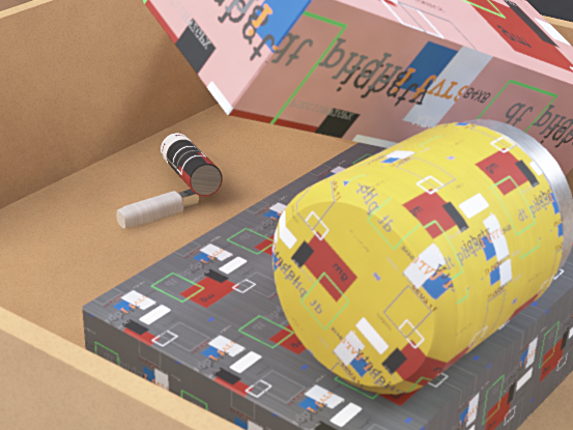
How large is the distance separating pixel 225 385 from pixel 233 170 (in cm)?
32.4

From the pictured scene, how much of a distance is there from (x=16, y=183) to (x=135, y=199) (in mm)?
73

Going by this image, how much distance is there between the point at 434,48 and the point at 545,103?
11.1 cm

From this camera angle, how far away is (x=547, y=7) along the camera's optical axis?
1122mm

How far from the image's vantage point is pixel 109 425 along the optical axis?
397mm

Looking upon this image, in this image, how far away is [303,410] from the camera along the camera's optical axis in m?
0.458

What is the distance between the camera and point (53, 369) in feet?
1.330

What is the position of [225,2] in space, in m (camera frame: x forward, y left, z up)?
(0.455, 0.023, 0.081)

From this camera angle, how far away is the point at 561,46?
640mm

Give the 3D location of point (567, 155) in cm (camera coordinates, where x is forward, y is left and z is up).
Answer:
(63.9, -15.2, 3.2)

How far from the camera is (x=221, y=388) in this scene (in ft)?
1.552

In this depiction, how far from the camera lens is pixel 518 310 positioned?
47.0cm

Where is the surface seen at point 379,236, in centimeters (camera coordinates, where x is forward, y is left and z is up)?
(42.2, -3.3, -0.8)

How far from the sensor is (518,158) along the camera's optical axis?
468 mm

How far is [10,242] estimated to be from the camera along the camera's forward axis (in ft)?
2.304
